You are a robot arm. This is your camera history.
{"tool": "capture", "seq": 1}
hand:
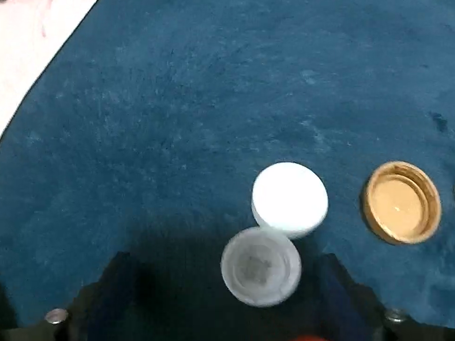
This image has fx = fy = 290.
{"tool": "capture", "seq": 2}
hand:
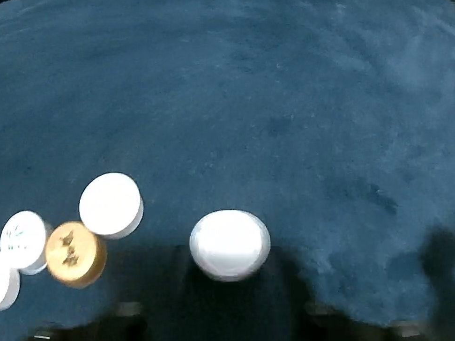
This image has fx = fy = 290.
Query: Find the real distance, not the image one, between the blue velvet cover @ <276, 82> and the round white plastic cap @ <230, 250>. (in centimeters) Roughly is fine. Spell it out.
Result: Twelve centimetres
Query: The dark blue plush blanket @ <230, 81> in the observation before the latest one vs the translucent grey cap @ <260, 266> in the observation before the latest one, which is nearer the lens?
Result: The translucent grey cap
